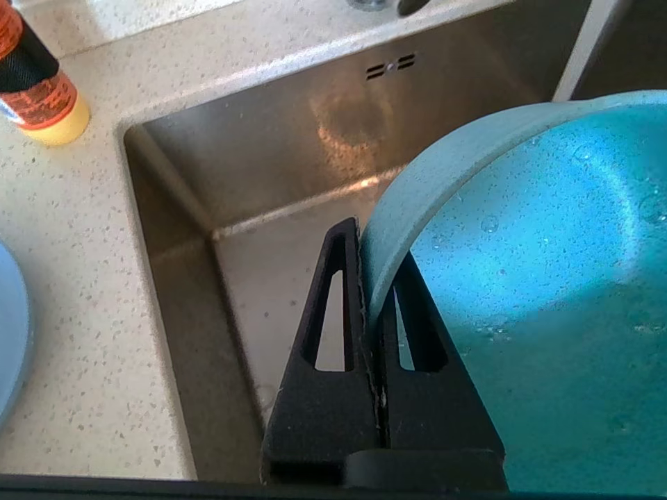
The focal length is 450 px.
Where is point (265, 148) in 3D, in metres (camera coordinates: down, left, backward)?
(-0.101, 0.068, -0.453)

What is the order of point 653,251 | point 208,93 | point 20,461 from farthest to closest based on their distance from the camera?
1. point 208,93
2. point 20,461
3. point 653,251

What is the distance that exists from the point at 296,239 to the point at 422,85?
221 millimetres

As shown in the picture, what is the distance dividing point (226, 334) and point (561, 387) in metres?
0.36

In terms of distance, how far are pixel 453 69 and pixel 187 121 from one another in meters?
0.26

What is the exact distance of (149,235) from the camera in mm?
339

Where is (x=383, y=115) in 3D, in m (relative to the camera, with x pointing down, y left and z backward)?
(-0.140, -0.052, -0.474)

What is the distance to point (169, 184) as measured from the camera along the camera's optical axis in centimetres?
43.0

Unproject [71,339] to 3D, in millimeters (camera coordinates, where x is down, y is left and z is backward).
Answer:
(59, 174, -293)

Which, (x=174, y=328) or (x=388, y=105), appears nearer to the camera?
(x=174, y=328)

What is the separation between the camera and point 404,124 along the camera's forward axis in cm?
50.1

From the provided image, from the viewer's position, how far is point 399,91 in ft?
1.48

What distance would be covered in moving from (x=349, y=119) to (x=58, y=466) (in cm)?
37.6

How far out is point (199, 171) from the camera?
446mm

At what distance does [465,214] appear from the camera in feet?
0.49

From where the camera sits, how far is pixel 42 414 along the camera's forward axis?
274mm

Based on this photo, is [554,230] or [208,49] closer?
[554,230]

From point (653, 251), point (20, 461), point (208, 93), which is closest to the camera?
point (653, 251)

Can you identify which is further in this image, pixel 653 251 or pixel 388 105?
pixel 388 105

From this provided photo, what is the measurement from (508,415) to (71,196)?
333 mm

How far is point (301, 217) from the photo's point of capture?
0.56m

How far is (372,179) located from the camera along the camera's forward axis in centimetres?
56.8

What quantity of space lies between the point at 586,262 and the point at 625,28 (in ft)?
1.35
